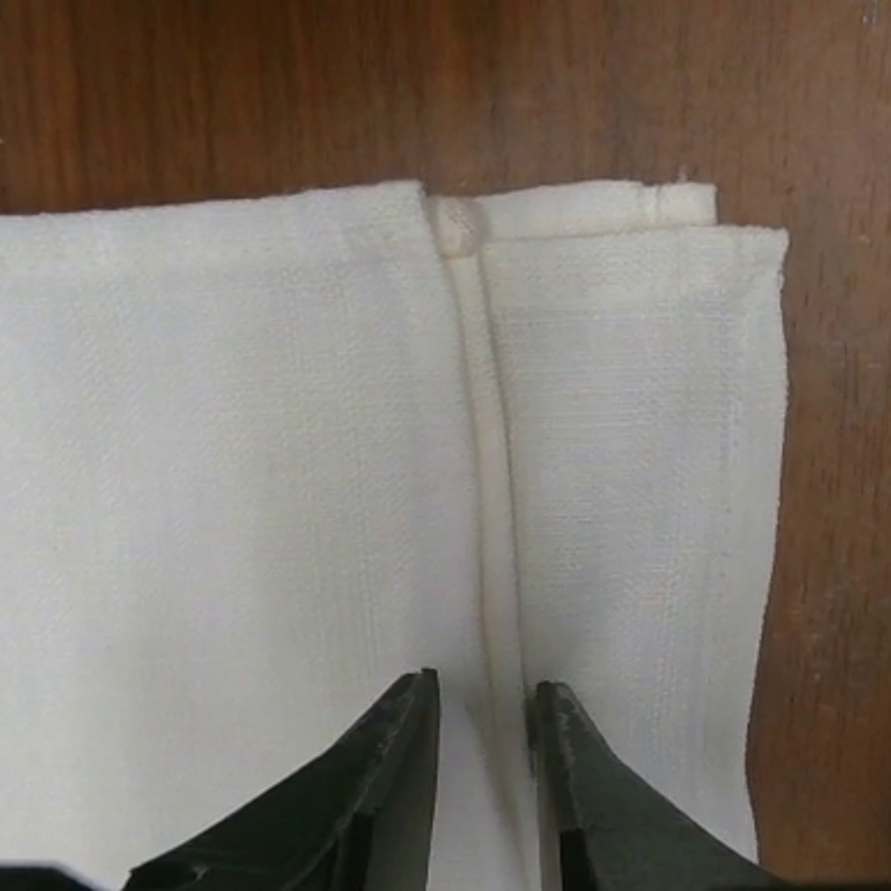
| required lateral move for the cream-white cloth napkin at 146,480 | left |
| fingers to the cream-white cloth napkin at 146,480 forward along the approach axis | 3cm |
